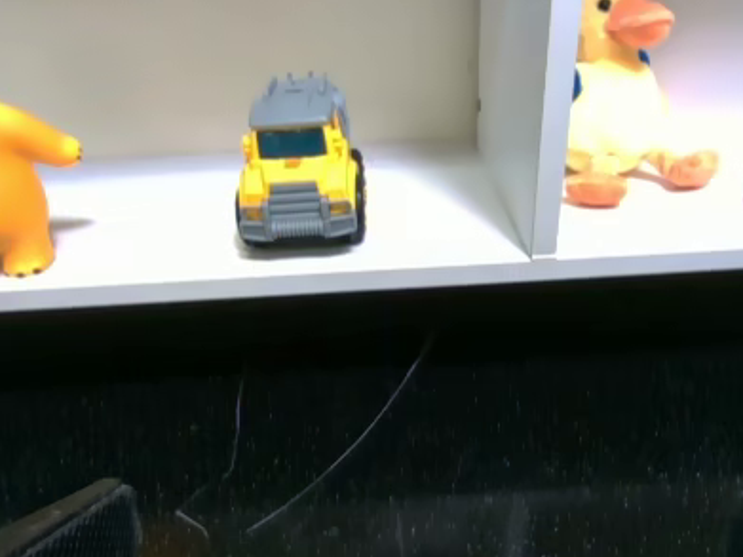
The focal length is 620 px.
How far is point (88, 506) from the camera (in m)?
0.089
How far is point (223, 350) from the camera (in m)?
0.413
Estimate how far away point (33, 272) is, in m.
0.305
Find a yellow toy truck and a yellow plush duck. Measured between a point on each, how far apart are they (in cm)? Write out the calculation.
Yellow toy truck: at (303, 173), depth ≈ 28.5 cm
Yellow plush duck: at (620, 132), depth ≈ 35.7 cm
Difference in the image plane ≈ 18.0 cm
Depth difference = 35.7 − 28.5 = 7.2 cm
Total distance = √(difference in the image plane² + depth difference²) = √(18.0² + 7.2²) = 19.4 cm
